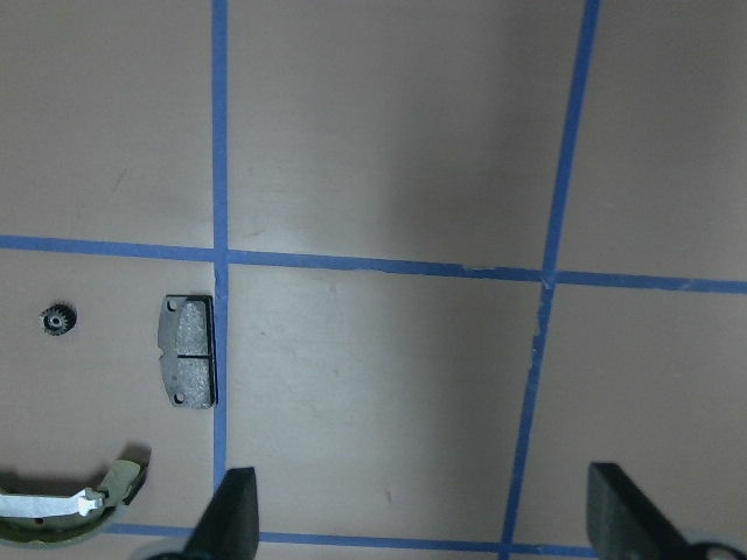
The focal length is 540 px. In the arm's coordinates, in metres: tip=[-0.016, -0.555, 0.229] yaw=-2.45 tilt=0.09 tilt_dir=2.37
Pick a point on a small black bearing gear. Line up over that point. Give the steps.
Small black bearing gear: pixel (58, 320)
Where the gripper would land: (391, 292)
Offset right in the picture ≈ -0.247 m
Offset up in the picture ≈ -0.014 m
Picture right, in the arm's axes = (cos(yaw), sin(yaw)) = (cos(-2.45), sin(-2.45)) = (-0.770, -0.638)
Picture up, in the arm's axes = (-sin(yaw), cos(yaw)) = (0.638, -0.770)
Move = offset right * picture right + offset up * picture up = -0.247 * (-0.770, -0.638) + (-0.014) * (0.638, -0.770) = (0.181, 0.168) m
Goal = tip + move = (-0.016, -0.555) + (0.181, 0.168) = (0.165, -0.387) m
Distance to move = sqrt(0.181^2 + 0.168^2) = 0.247 m
Lined up before the move (within 0.02 m)? 0.247 >= 0.02, so no
